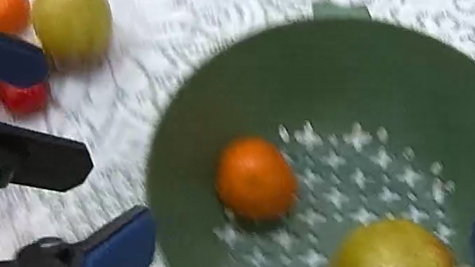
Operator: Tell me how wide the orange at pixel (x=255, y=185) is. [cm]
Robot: About 4.3 cm.
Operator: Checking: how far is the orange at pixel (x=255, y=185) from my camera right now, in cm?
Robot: About 27.5 cm.
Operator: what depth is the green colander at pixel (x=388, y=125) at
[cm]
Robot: About 33.5 cm.
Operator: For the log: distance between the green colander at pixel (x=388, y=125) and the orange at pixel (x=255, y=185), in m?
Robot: About 0.103 m.
